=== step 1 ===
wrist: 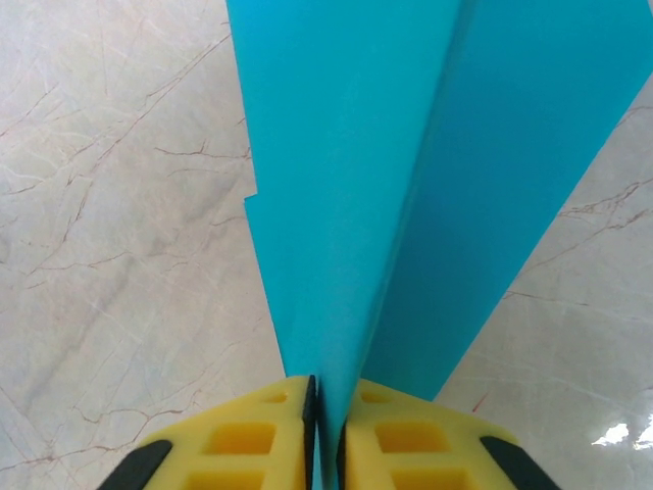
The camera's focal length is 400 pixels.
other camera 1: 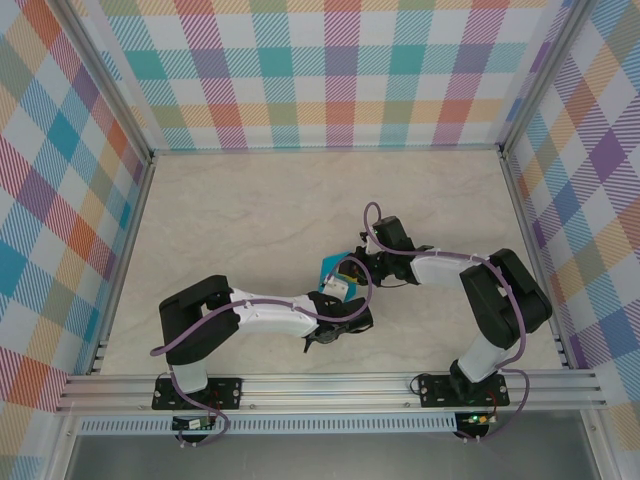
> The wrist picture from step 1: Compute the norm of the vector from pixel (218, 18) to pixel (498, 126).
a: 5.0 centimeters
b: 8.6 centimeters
b
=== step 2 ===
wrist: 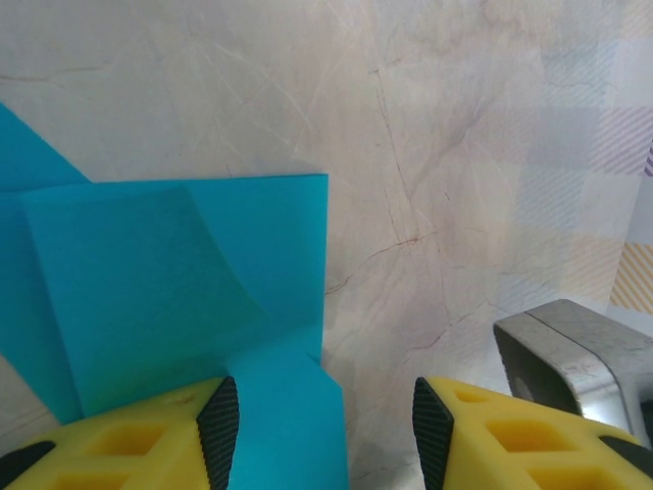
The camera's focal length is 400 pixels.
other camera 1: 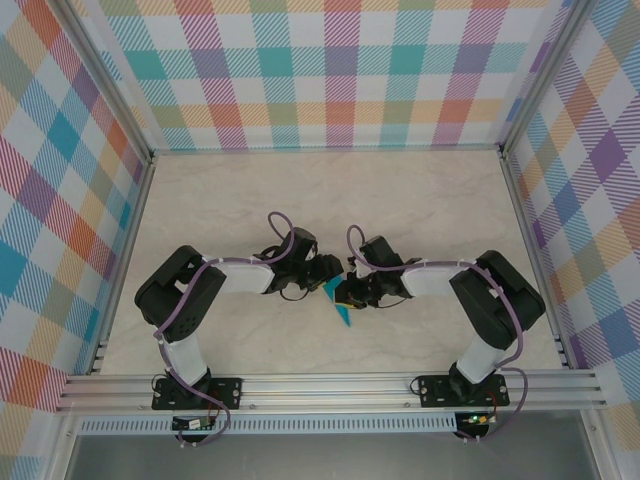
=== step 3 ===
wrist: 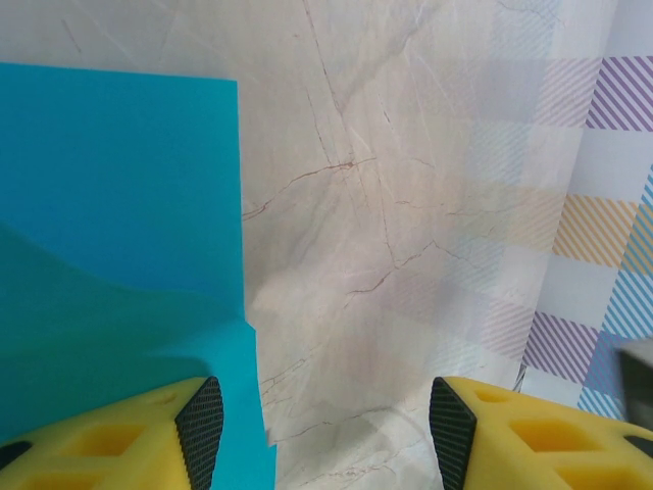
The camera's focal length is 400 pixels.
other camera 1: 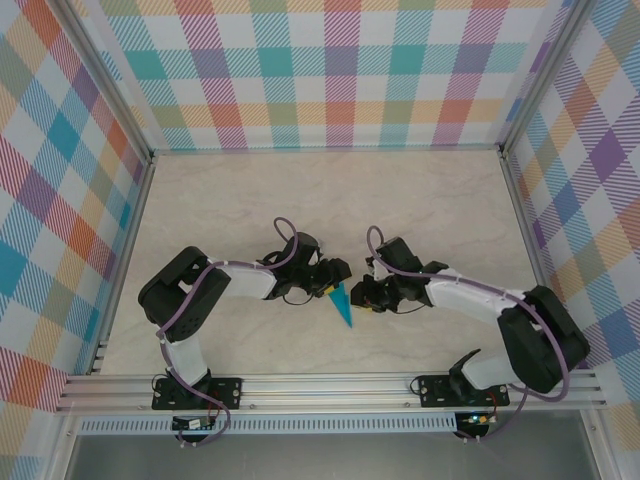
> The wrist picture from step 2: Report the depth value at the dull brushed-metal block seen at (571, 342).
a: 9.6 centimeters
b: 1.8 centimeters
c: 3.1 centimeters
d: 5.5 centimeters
a
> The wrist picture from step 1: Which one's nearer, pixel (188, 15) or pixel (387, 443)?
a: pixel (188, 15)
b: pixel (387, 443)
b
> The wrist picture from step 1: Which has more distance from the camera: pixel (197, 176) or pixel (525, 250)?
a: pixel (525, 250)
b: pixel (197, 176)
b
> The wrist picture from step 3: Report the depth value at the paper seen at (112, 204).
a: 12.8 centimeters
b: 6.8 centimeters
b
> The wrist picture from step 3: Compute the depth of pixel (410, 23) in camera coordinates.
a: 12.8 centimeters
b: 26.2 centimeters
a
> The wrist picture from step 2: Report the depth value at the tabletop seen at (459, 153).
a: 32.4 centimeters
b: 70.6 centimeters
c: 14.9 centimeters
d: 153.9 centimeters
c
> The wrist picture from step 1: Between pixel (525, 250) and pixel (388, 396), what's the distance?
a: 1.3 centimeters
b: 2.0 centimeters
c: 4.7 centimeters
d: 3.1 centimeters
c
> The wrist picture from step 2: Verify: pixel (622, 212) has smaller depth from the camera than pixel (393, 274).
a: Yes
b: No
b
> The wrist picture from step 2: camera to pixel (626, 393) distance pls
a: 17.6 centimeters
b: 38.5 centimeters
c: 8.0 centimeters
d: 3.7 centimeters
c
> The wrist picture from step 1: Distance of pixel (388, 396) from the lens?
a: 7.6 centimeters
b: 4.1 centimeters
a
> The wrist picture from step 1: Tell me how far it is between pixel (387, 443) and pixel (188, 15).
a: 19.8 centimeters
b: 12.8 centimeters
b
